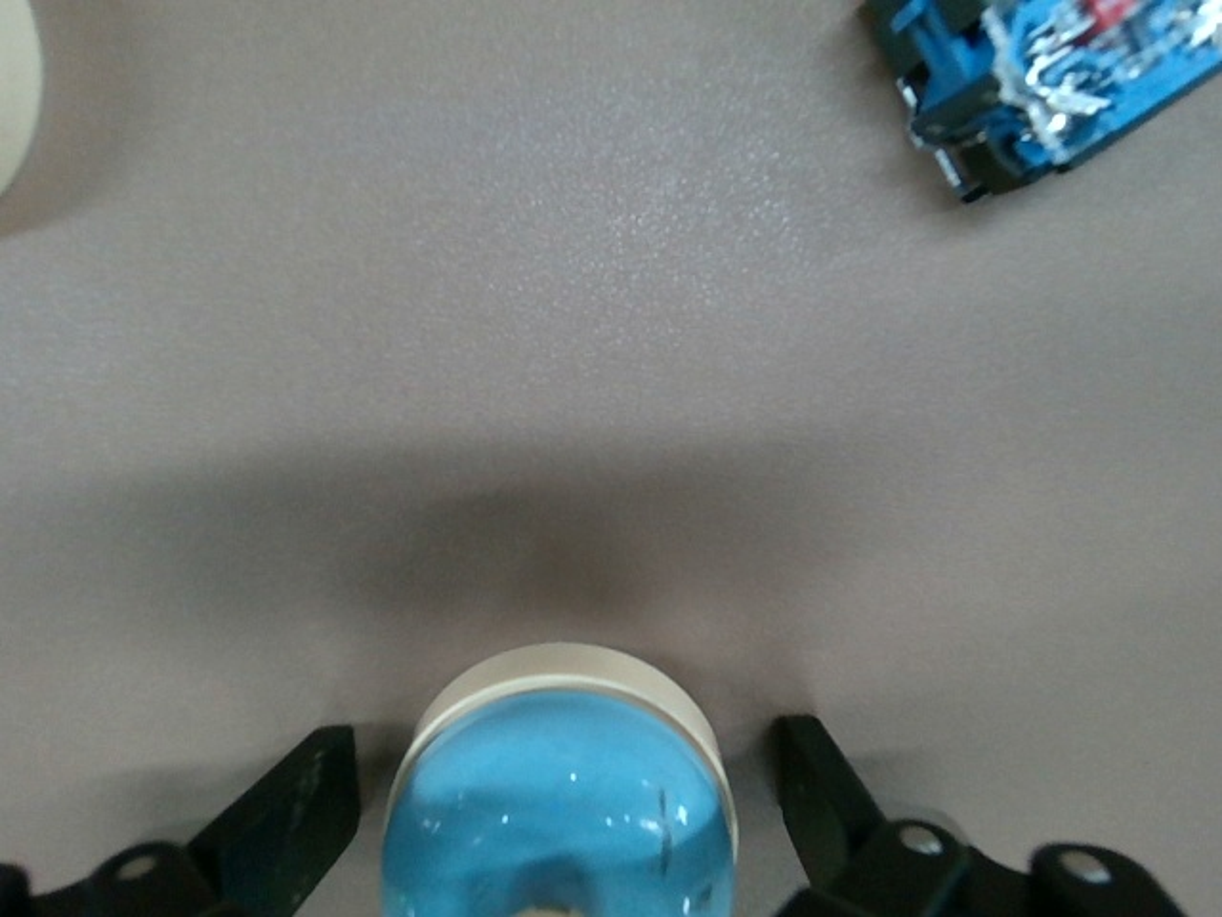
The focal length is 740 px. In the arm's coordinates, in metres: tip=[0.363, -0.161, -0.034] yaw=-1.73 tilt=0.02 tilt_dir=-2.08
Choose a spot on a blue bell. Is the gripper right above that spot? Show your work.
Blue bell: pixel (556, 793)
Where the gripper would land: (566, 730)
Gap right in the image: about 0.001 m
Gap up in the image: about 0.014 m (measured in the arm's xy plane; from this camera angle, the point appears below the landing spot)
Image right, in the arm's axes = (cos(yaw), sin(yaw)) = (cos(-1.73), sin(-1.73)) = (-0.159, -0.987)
Image up, in the arm's axes = (-sin(yaw), cos(yaw)) = (0.987, -0.159)
Move = gap right * image right + gap up * image up = 0.001 * (-0.159, -0.987) + 0.014 * (0.987, -0.159) = (0.014, -0.003) m
New position = tip + move = (0.363, -0.161) + (0.014, -0.003) = (0.377, -0.164) m
Distance to move = sqrt(0.014^2 + (-0.003)^2) = 0.014 m
Lined up (within 0.02 m)? 0.014 < 0.02, so yes
